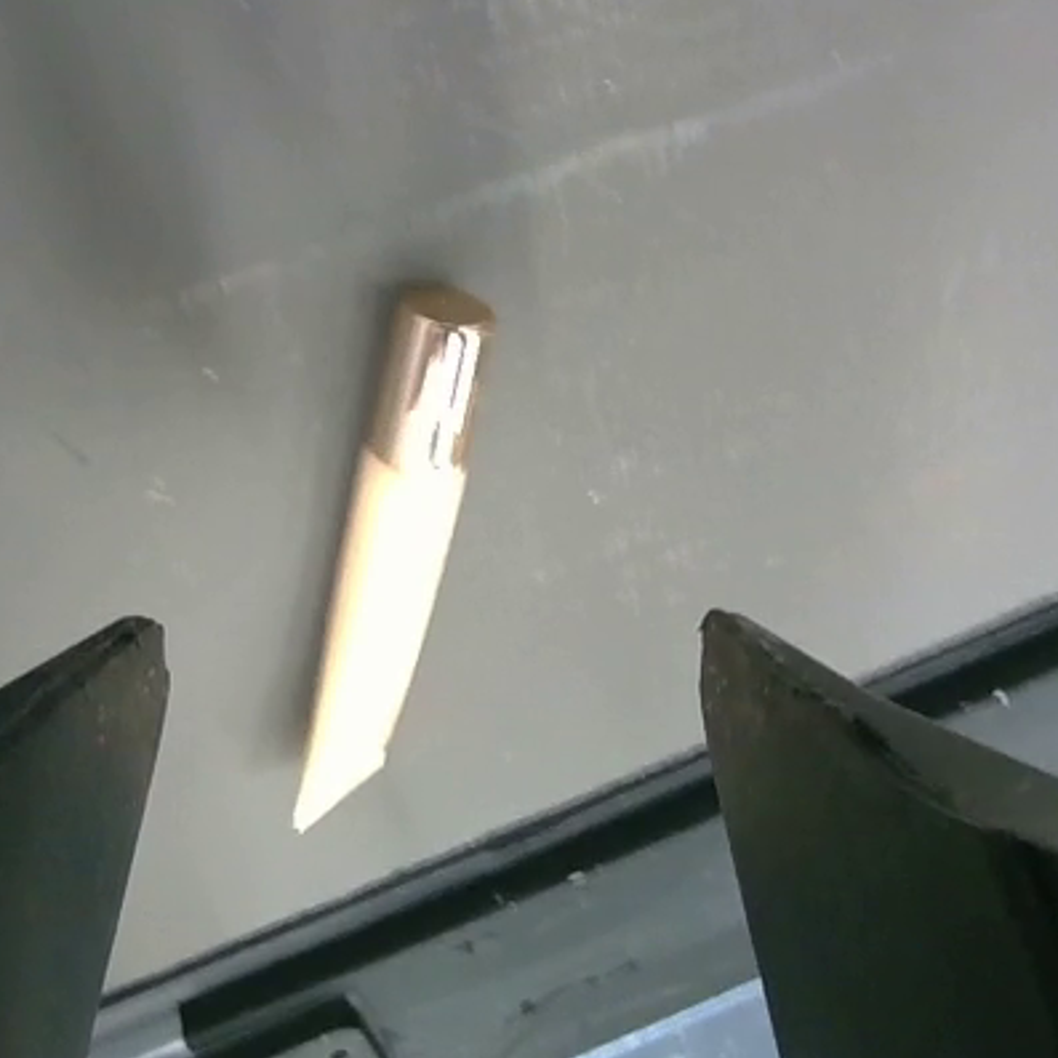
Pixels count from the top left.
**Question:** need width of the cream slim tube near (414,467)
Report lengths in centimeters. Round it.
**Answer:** Measured across, the cream slim tube near (414,467) comes to 2 centimetres.

